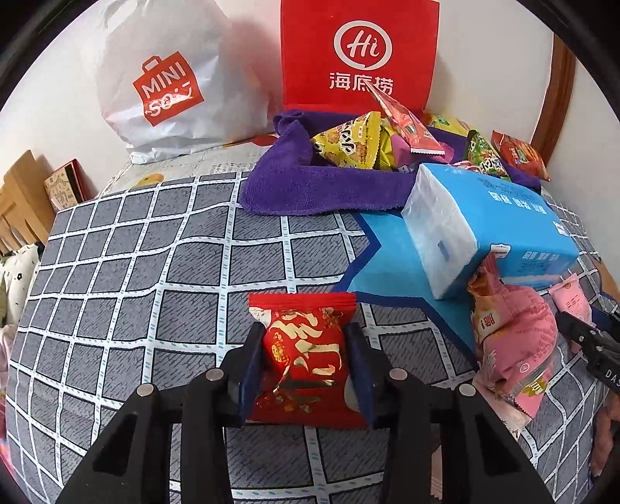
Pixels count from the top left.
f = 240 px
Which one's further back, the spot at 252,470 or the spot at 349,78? spot at 349,78
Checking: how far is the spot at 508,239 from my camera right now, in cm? 10
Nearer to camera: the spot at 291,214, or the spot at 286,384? spot at 286,384
